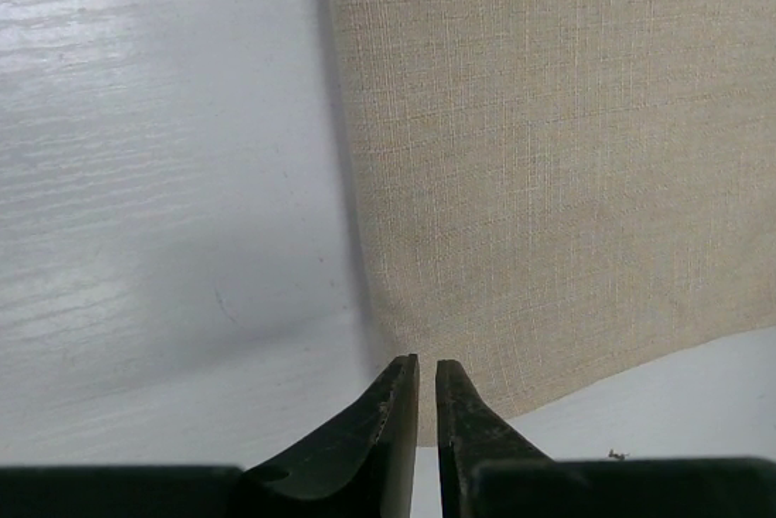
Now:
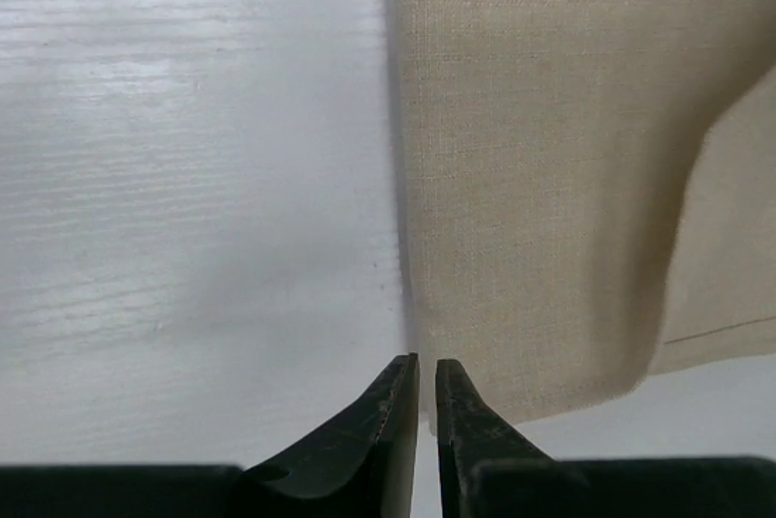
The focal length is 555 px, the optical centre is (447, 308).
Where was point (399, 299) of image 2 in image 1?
[353, 294]
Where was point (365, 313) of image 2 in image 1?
[314, 313]
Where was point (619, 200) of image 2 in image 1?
[605, 165]
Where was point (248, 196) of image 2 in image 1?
[154, 185]
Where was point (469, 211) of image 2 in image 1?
[430, 188]
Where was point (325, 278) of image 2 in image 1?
[262, 276]
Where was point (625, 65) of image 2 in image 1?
[609, 2]
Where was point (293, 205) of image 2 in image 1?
[213, 194]
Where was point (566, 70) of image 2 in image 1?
[538, 9]
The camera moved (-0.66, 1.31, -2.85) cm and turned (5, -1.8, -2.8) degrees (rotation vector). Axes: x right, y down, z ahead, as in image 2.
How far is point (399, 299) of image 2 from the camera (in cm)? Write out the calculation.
Match in image 1: (353, 294)
Lens distortion: small
Without the rotation = (353, 294) rotated by (-5, 1.8, 2.8) degrees = (370, 338)
Parallax in y = 338 - 299 = 39 px
Pixels from centre = 338 - 308 = 30 px
Depth = (focal length * move down - pixels from centre * move ahead) / parallax = (555 * 1.31 - 30 * (-2.85)) / 39 = (727.05 - (-85.5)) / 39 = 812.55 / 39 = 20.8 cm
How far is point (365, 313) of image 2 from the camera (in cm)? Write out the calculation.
Match in image 1: (314, 313)
Lens distortion: small
Without the rotation = (314, 313) rotated by (-5, 1.8, 2.8) degrees = (331, 355)
Parallax in y = 355 - 313 = 42 px
Pixels from centre = 355 - 308 = 47 px
Depth = (focal length * move down - pixels from centre * move ahead) / parallax = (555 * 1.31 - 47 * (-2.85)) / 42 = (727.05 - (-133.95)) / 42 = 861 / 42 = 20.5 cm
